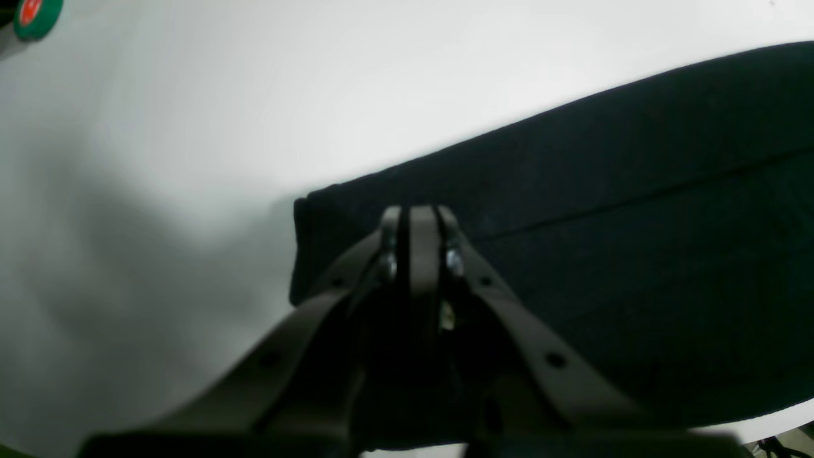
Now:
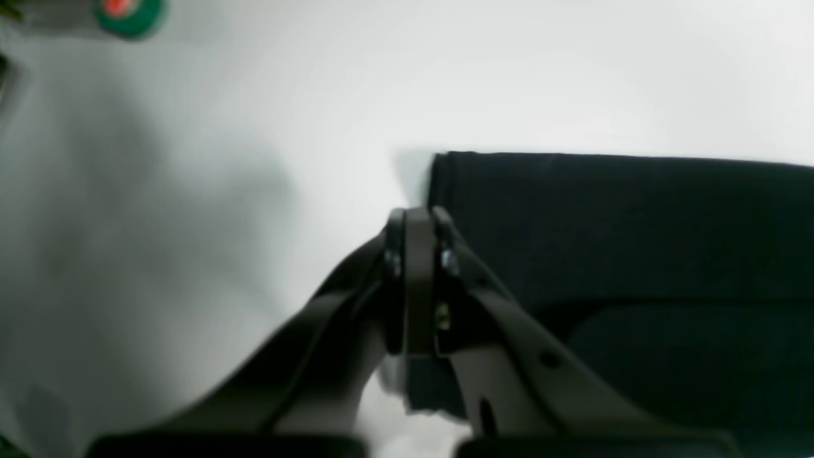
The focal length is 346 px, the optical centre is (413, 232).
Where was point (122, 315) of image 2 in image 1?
[108, 298]
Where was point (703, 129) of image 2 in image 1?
out of view
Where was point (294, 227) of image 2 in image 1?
[237, 163]
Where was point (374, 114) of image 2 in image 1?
[280, 24]
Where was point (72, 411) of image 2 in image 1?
[93, 397]
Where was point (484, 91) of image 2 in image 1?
out of view
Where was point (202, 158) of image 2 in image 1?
[131, 126]
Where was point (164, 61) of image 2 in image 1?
[66, 43]
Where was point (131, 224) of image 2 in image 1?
[87, 211]
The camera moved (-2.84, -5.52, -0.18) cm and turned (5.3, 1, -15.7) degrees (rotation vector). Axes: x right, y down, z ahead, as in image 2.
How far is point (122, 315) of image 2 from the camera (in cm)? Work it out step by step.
Same point in image 1: (108, 298)
Lens distortion: small
Corrected for the turn = (108, 298) rotated by (-5.3, -1, 15.7) degrees = (83, 244)
Disparity in y = 244 − 315 = -71 px
Pixels from centre = 244 − 232 = 12 px
Depth = (focal length × move down − pixels from centre × move ahead) / disparity = (346 × (-5.52) − 12 × (-0.18)) / (-71) = (-1909.92 − (-2.16)) / (-71) = -1907.76 / (-71) = 26.9 cm
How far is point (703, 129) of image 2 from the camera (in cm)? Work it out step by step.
Same point in image 1: out of view, so can't triangulate
Estimated depth ≈ 20.0 cm
